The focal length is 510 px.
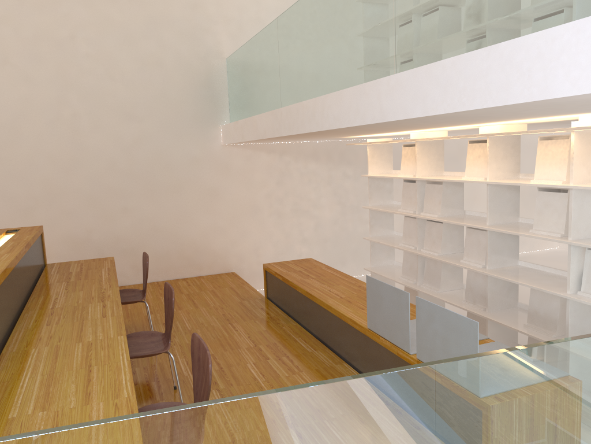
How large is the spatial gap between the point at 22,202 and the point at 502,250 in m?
4.72

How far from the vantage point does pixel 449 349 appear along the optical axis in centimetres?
237

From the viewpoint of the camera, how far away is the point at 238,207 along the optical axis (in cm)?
623

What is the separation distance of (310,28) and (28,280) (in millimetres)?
2554

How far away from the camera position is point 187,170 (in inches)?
235

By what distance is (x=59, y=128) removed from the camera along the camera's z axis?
5440mm

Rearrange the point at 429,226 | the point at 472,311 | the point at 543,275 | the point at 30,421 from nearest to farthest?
the point at 30,421 < the point at 543,275 < the point at 472,311 < the point at 429,226

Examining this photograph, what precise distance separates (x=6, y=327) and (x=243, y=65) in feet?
12.1

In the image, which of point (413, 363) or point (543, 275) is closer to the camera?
point (413, 363)

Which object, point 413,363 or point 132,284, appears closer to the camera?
point 413,363

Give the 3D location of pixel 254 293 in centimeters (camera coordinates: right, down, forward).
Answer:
(-42, 74, 526)

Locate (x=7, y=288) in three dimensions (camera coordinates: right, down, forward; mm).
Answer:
(-1453, 336, 2580)

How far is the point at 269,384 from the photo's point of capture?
10.4 feet

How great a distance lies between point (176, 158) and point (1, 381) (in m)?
4.19

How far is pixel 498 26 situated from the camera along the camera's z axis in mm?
1985

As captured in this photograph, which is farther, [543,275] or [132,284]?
[132,284]

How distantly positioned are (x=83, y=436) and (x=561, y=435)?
1.50 meters

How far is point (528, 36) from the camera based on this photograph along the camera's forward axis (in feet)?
5.64

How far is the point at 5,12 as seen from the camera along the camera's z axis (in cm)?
515

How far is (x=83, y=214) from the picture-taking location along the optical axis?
5.62m

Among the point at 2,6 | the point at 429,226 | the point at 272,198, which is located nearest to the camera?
the point at 429,226

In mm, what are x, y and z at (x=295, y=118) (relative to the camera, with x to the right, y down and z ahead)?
(2, -761, 3779)

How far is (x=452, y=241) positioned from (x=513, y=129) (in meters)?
1.14
